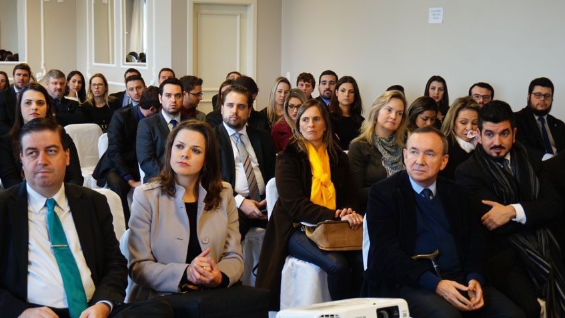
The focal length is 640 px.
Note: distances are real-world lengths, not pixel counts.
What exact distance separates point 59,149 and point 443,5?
5.18 m

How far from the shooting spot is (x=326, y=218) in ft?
11.1

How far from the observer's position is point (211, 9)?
9092 millimetres

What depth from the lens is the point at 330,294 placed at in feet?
10.8

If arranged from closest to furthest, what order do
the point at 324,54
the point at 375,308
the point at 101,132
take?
the point at 375,308, the point at 101,132, the point at 324,54

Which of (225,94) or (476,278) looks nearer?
(476,278)

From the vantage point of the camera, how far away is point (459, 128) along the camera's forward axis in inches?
165

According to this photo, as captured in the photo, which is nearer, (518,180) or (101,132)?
(518,180)

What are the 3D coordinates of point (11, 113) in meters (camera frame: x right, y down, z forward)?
(-2.34, -0.39, 5.49)

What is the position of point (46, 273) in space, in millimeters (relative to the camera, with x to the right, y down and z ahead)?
(-833, 403, 2248)

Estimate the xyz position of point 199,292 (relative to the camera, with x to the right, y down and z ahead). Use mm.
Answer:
(-311, 500, 2381)

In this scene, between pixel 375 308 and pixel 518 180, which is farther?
pixel 518 180

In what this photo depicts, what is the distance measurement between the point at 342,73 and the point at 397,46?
1.02 meters

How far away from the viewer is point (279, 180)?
3472 mm

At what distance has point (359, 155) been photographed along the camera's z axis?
389 centimetres

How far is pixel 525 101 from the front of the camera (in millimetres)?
5907

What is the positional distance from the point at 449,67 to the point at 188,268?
4.82 metres

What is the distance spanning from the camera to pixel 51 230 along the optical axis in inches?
89.7

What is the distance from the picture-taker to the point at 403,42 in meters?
7.10

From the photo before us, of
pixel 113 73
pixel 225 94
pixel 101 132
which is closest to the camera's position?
pixel 225 94

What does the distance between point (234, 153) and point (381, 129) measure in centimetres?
96

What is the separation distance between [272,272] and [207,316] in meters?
1.21

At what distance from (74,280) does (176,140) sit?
0.76m
